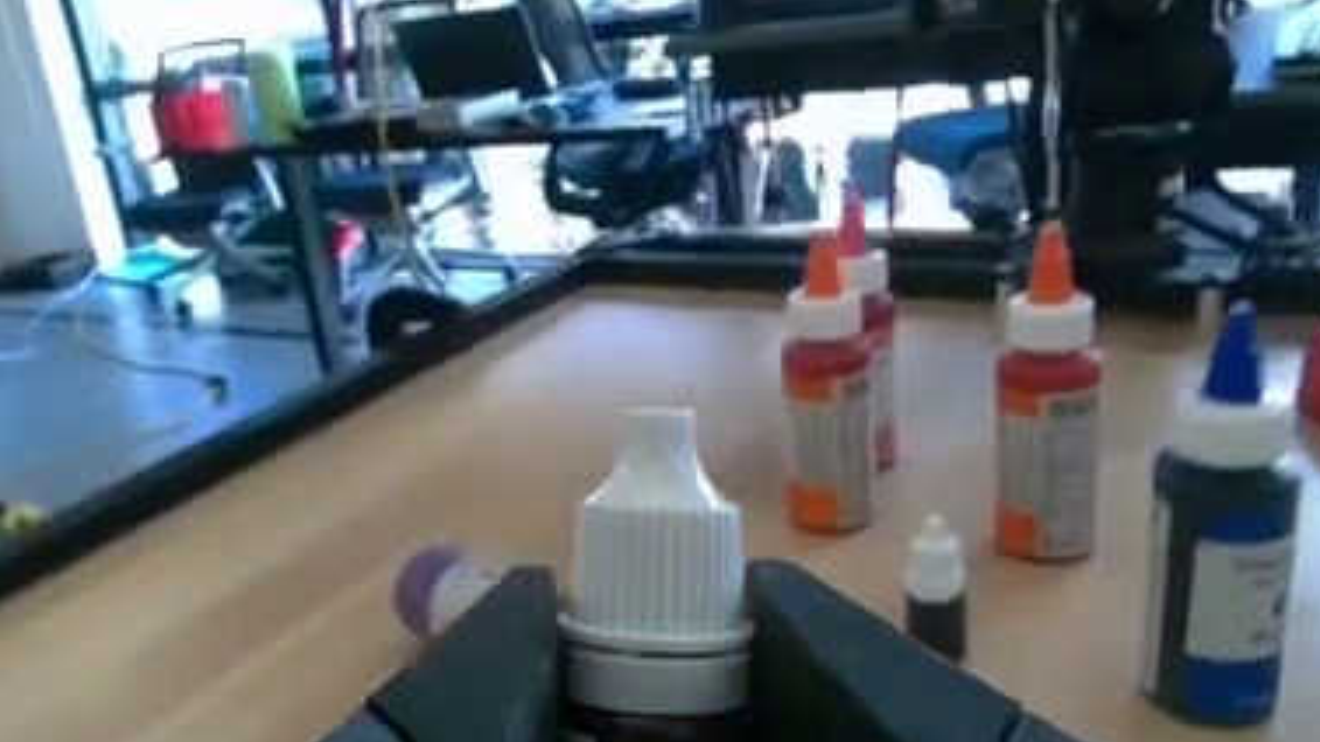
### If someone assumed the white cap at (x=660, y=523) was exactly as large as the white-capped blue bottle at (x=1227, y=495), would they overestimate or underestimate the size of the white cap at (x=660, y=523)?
Overestimate.

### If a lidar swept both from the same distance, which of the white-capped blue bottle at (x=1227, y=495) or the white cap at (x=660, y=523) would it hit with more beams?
The white-capped blue bottle.

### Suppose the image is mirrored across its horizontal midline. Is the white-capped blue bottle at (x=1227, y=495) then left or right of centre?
Right.

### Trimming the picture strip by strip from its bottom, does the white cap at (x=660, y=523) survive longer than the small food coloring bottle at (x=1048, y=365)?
No.

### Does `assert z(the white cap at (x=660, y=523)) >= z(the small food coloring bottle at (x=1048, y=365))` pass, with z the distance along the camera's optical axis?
No.

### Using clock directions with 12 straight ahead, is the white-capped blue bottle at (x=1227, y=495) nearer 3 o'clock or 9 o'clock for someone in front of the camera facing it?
9 o'clock.

